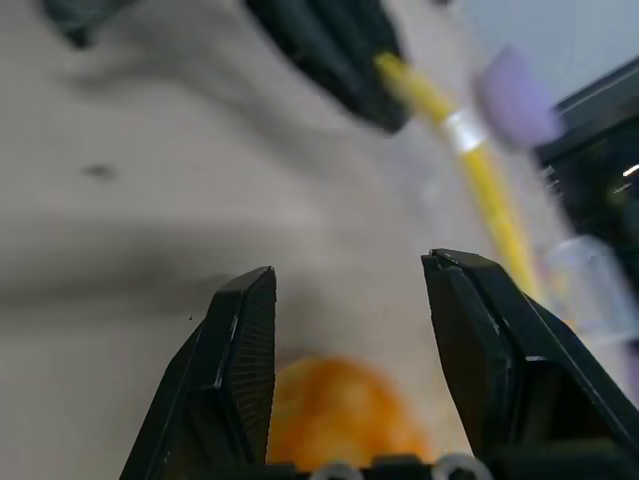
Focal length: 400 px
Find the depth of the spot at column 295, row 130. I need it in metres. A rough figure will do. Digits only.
0.18
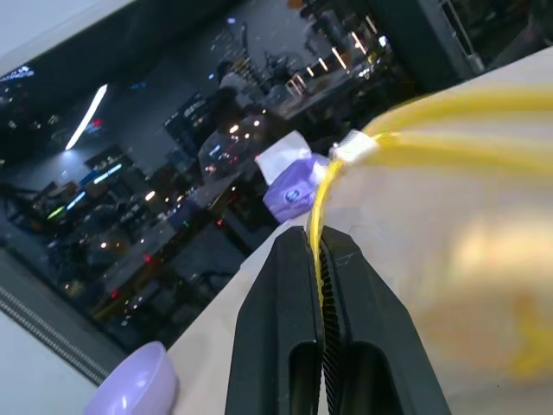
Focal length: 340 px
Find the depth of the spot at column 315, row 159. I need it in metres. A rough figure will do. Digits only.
0.59
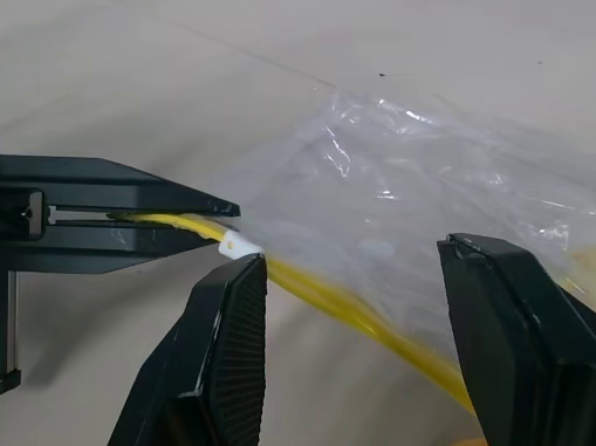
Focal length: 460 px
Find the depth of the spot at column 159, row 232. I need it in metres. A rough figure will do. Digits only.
0.14
